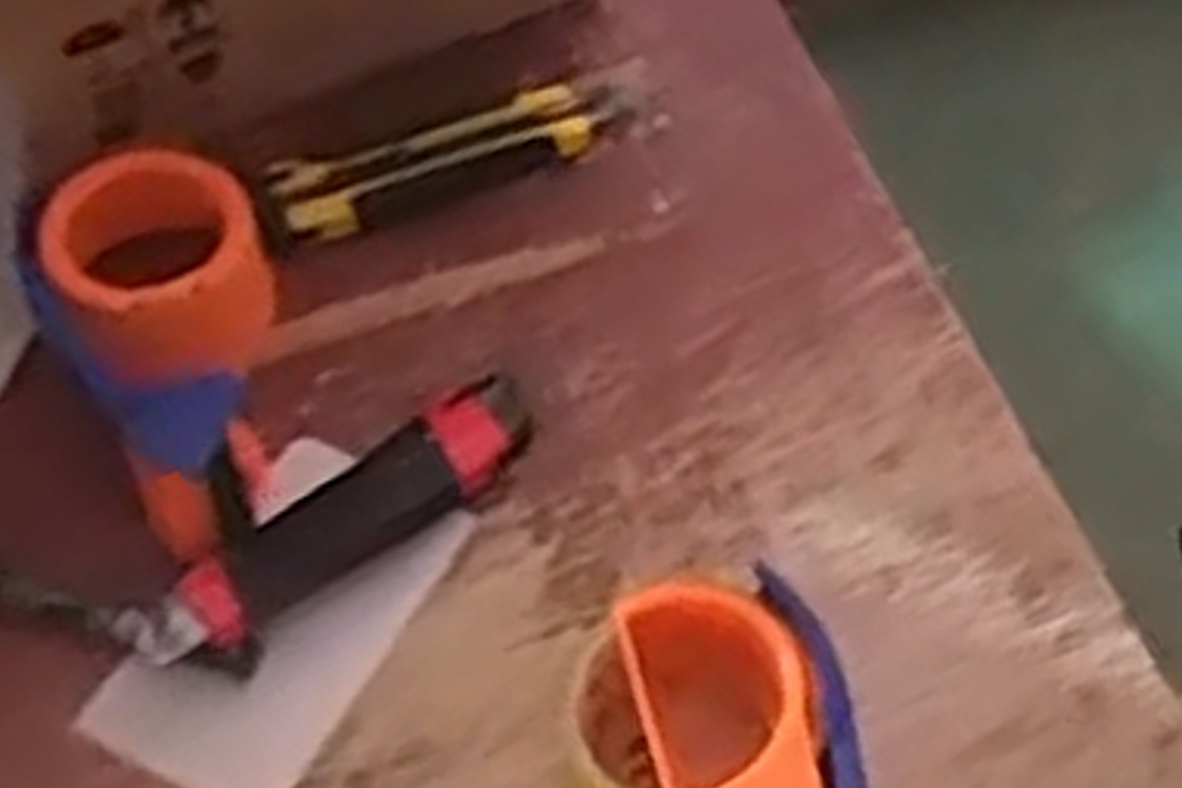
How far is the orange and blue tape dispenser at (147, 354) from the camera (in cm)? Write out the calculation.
Edges: (79, 168), (254, 521)
Actual span ~ 14.1 cm
Apparent span = sqrt((254 - 79)**2 + (521 - 168)**2) = 394 px
Focal length ~ 2090 px
Distance = focal length * actual span / apparent span = 2090 * 14.1 / 394 = 74.8 cm
